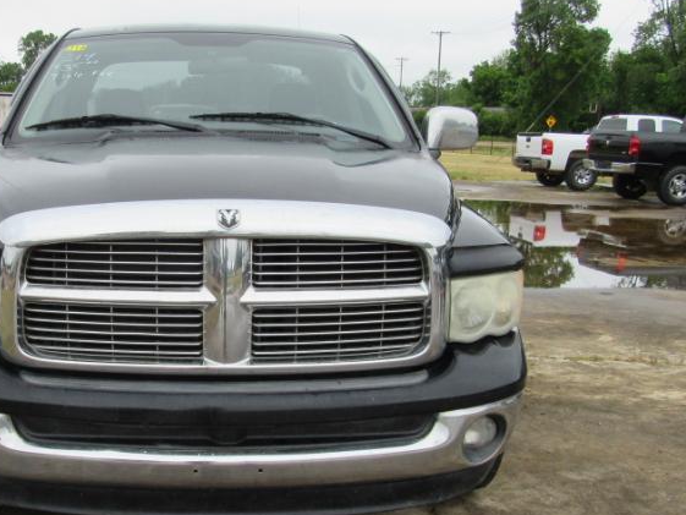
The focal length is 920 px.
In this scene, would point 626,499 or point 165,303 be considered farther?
point 626,499

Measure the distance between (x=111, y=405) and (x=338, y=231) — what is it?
31.0 inches

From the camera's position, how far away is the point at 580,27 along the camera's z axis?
7709 cm

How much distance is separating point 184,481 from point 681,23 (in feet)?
219

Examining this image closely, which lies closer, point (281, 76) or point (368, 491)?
point (368, 491)

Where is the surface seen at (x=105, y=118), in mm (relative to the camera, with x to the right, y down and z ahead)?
(-946, -557, 3663)

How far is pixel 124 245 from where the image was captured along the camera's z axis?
2.53 m

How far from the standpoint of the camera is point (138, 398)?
246 cm

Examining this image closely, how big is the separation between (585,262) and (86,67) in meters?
6.92

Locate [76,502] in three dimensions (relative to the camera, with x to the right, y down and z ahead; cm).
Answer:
(-74, 68, 248)

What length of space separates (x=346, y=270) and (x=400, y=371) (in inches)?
13.6

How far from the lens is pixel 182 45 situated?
4214 millimetres

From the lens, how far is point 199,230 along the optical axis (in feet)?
8.23

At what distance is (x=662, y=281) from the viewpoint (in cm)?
879

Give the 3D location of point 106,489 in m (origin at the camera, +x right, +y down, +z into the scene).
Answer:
(-0.65, 0.64, 2.46)

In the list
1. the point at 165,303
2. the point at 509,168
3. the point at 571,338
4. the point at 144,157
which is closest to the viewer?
the point at 165,303

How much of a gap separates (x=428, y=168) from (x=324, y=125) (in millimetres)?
577

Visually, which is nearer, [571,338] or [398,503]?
[398,503]

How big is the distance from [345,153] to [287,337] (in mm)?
984

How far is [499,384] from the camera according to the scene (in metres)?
2.79

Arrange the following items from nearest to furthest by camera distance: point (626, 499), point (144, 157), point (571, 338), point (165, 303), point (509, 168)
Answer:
point (165, 303) < point (144, 157) < point (626, 499) < point (571, 338) < point (509, 168)

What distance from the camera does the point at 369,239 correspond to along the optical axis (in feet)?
8.68

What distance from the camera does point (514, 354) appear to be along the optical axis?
2907mm
